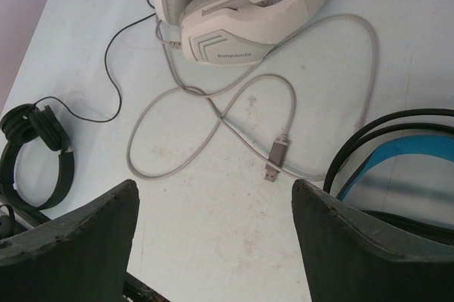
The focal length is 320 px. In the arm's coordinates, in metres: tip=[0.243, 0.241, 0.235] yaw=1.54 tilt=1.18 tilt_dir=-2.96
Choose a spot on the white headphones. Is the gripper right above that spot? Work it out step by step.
White headphones: pixel (233, 25)
Where the gripper would land: (312, 211)
Gap right in the picture ≈ -0.051 m
Gap up in the picture ≈ 0.190 m
Picture right, in the arm's axes = (cos(yaw), sin(yaw)) = (cos(1.54), sin(1.54)) = (0.031, 1.000)
Picture up, in the arm's axes = (-sin(yaw), cos(yaw)) = (-1.000, 0.031)
Move = gap right × picture right + gap up × picture up = -0.051 × (0.031, 1.000) + 0.190 × (-1.000, 0.031) = (-0.192, -0.045) m
Target = tip + move = (0.243, 0.241) + (-0.192, -0.045) = (0.051, 0.196) m
Distance to move = √((-0.192)² + (-0.045)²) = 0.197 m
Lined up (within 0.02 m)? 0.197 ≥ 0.02, so no
